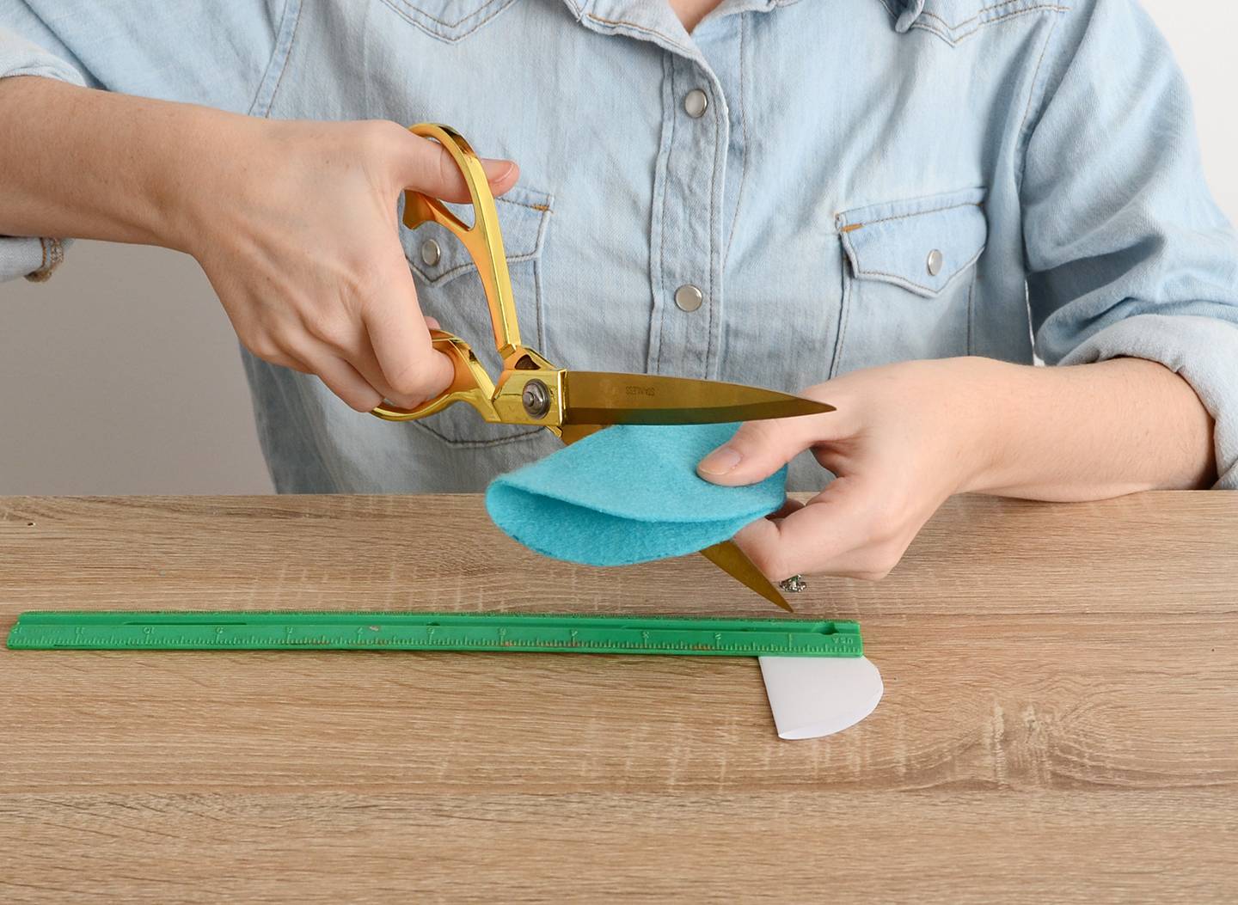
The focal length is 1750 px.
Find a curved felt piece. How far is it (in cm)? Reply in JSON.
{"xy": [629, 497], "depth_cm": 59.2}
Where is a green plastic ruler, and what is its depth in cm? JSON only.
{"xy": [436, 635], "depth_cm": 63.7}
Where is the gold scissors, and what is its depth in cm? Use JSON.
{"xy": [562, 387], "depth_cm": 63.0}
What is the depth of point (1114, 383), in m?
0.731
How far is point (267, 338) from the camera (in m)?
0.680
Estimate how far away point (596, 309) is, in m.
0.819
